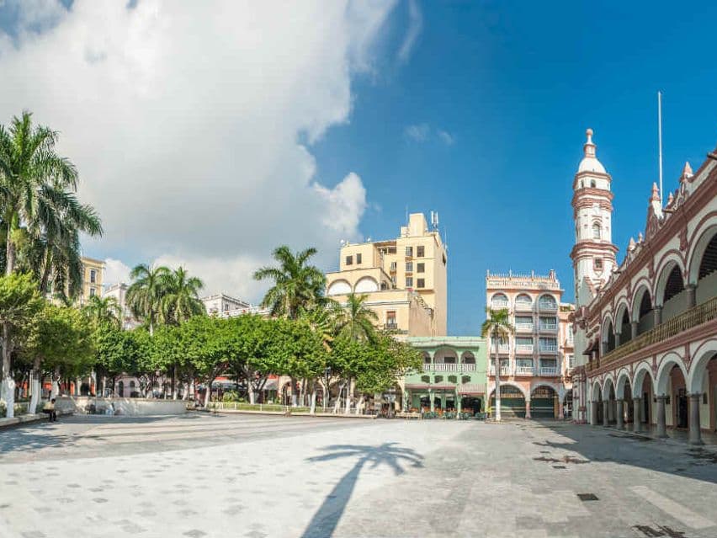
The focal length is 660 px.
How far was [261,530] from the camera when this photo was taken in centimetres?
929

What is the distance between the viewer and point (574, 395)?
188 feet

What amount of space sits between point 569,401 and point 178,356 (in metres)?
41.9

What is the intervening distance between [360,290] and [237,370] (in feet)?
94.2

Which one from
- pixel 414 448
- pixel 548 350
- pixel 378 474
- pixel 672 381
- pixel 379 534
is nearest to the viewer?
pixel 379 534

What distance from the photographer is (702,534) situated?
8.47 metres

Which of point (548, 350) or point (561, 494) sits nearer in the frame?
point (561, 494)

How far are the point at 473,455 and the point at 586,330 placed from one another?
119 feet

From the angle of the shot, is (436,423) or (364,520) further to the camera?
(436,423)

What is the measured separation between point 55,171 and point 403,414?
124 feet

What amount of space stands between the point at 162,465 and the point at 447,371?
5344 centimetres

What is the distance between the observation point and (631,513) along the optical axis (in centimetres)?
996

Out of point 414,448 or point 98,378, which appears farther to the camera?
point 98,378

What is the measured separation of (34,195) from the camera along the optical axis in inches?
1187

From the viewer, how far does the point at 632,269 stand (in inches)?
1275

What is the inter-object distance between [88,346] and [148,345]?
10.6 meters

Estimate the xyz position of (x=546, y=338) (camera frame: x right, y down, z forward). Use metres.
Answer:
(21.33, 7.92, 73.10)

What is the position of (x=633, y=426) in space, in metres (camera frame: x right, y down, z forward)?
(15.49, 8.89, 35.95)

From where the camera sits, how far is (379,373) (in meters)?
49.6

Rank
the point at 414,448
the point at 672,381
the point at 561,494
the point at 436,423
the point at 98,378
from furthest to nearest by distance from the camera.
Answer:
1. the point at 98,378
2. the point at 436,423
3. the point at 672,381
4. the point at 414,448
5. the point at 561,494

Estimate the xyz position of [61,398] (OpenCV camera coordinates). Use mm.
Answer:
(-18431, 8111, 43117)

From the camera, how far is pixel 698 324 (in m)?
22.5

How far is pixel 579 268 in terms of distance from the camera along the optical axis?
56581mm
